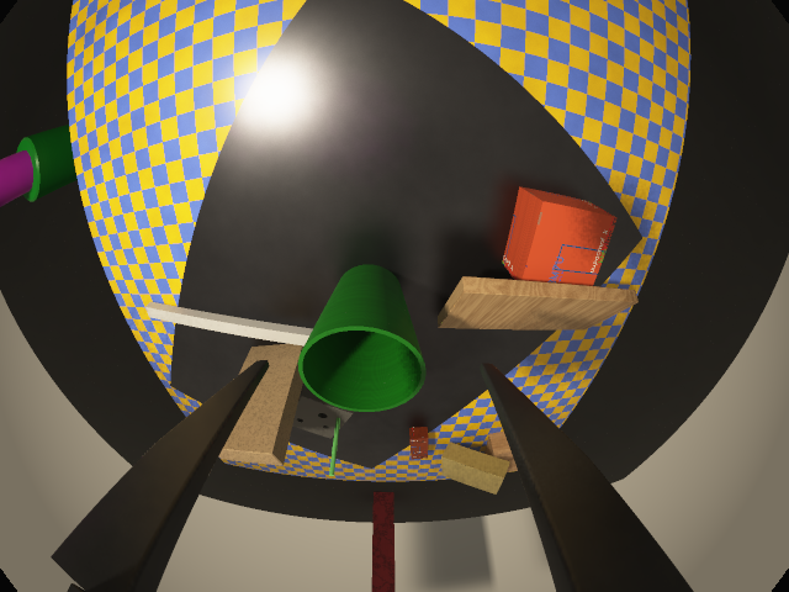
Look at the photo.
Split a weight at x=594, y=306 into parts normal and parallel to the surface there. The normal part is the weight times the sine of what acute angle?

around 56°

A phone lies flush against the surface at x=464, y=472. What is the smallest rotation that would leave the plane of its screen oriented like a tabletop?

around 31°

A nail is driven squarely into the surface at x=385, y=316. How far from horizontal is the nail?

around 7°

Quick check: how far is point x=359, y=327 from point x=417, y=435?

around 286 mm

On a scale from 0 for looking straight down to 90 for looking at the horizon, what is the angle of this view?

around 33°

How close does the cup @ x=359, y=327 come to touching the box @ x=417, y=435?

around 199 mm

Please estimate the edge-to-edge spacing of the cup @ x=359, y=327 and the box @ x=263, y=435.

around 53 mm

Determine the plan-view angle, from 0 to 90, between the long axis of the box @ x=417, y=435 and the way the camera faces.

around 3°

